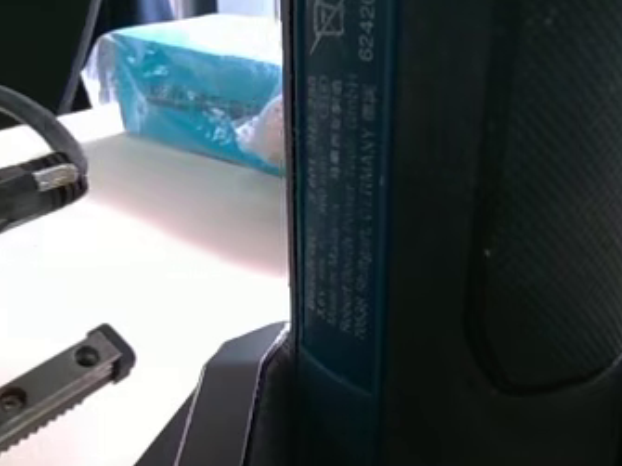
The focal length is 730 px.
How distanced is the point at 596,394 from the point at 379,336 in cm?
2.3

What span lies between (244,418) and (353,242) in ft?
0.070

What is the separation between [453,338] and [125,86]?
63.0 centimetres

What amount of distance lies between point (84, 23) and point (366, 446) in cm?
101.0

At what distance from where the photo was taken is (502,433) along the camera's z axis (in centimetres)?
6.6

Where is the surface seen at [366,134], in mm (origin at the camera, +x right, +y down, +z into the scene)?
(5, -8, 62)

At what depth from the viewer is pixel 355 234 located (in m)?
0.064

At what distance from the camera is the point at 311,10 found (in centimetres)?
6.5

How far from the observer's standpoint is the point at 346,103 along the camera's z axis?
0.063m

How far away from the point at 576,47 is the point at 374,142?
0.058ft

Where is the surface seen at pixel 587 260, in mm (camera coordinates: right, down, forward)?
(24, 2, 63)

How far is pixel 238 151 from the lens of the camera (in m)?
0.584

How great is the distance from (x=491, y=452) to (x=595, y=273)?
19 mm

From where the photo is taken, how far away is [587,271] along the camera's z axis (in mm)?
63

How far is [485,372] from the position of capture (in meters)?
0.064

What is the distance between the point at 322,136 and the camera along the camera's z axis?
66mm

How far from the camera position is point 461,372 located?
6.4cm

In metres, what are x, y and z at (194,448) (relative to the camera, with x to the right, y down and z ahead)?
(-0.011, 0.020, 0.068)
